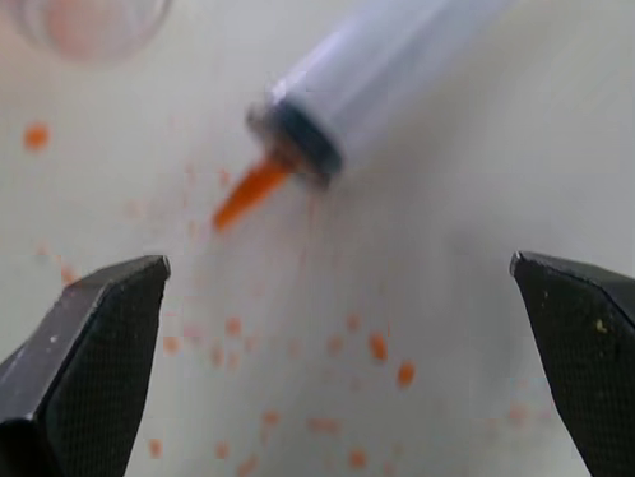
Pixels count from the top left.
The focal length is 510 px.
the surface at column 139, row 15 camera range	20.0cm.
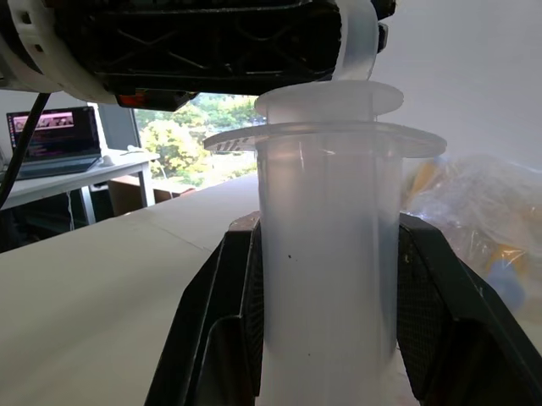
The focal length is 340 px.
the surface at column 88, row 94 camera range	11.6cm.
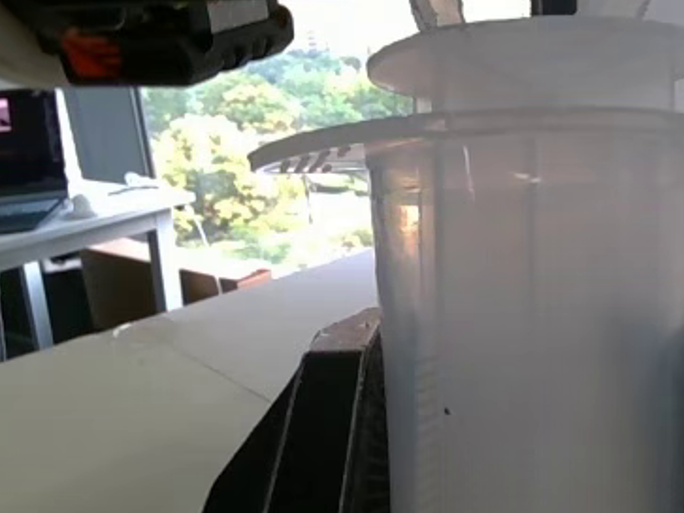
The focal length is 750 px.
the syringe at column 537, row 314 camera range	7.1cm.
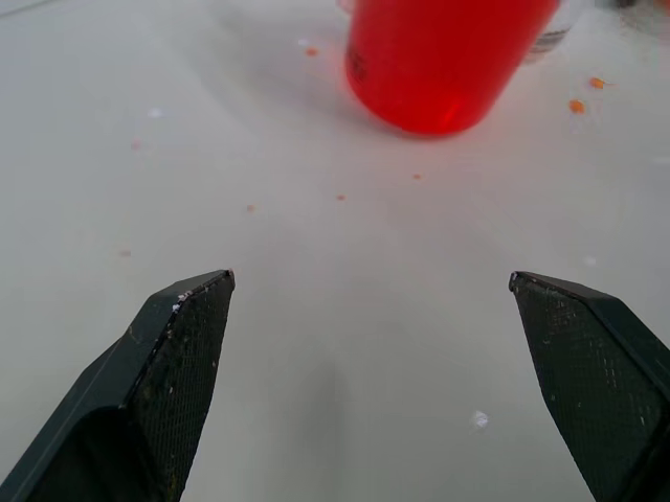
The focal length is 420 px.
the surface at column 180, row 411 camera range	6.9cm.
